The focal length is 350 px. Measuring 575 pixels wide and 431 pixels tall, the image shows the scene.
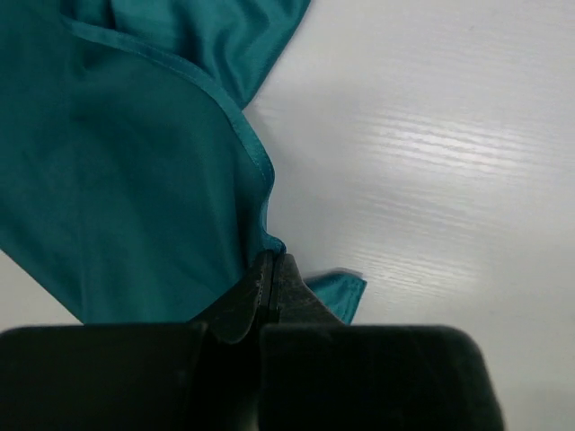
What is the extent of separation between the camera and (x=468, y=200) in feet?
0.760

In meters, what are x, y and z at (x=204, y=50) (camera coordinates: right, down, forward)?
(-0.048, -0.095, 0.194)

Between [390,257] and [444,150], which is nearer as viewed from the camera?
[444,150]

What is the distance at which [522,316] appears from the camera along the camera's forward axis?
25.5 cm

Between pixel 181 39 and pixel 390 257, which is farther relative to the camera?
pixel 390 257

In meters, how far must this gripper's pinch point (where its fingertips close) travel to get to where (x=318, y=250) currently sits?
0.096

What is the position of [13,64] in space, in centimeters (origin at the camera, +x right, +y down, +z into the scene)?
(-16.5, -9.3, 20.8)

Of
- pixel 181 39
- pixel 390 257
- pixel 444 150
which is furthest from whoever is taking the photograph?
pixel 390 257

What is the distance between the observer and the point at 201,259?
23.1 cm

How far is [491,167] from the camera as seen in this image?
0.741 ft

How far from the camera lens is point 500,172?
22.7cm

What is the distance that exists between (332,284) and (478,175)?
11.9 cm

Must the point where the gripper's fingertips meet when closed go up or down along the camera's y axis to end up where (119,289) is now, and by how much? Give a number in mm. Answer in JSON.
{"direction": "down", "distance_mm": 30}

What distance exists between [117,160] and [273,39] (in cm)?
11.9

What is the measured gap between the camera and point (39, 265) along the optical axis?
0.239 meters

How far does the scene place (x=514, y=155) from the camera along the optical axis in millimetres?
224

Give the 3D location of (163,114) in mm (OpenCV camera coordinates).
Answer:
(-74, -62, 205)

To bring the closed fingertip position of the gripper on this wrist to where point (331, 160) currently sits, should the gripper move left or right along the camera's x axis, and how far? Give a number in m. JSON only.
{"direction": "right", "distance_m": 0.032}

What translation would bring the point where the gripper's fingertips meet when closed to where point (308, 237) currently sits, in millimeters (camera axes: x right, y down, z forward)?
(18, -5, 90)

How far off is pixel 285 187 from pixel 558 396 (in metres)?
0.270

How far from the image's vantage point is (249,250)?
218mm

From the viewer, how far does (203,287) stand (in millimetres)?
236

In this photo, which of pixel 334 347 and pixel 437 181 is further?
pixel 437 181

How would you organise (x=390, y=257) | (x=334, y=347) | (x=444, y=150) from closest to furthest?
(x=334, y=347) < (x=444, y=150) < (x=390, y=257)

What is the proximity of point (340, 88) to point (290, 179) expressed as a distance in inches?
2.49

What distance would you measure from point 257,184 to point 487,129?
0.148 metres

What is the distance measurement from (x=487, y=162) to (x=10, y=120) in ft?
0.992
